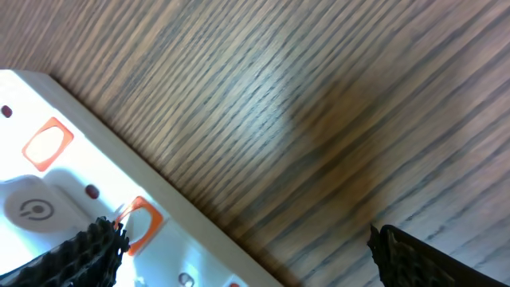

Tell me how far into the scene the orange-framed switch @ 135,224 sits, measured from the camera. 4.3 inches
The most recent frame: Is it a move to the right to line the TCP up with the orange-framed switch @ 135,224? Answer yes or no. no
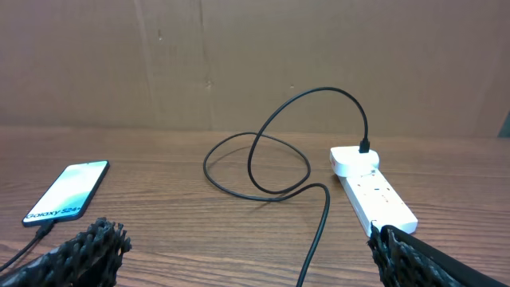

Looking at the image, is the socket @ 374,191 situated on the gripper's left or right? right
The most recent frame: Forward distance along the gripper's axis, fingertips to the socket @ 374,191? 9.3 inches
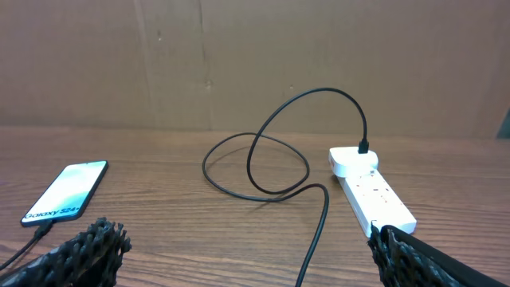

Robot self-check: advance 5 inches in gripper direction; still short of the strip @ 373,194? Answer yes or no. yes
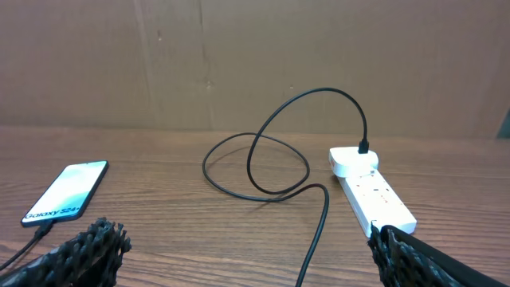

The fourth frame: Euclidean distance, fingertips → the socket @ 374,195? 12.5 inches
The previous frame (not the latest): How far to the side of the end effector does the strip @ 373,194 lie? 6.7 inches to the right
